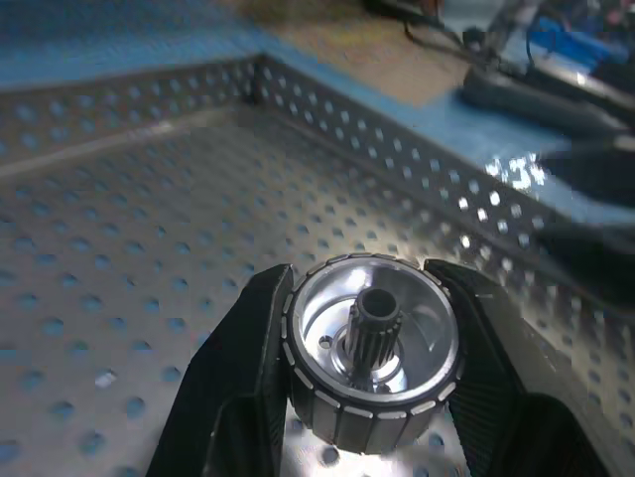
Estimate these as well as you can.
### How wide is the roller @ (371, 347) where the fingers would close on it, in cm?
The roller @ (371, 347): about 3.4 cm.

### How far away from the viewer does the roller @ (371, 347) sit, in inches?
Its depth is about 3.1 in.

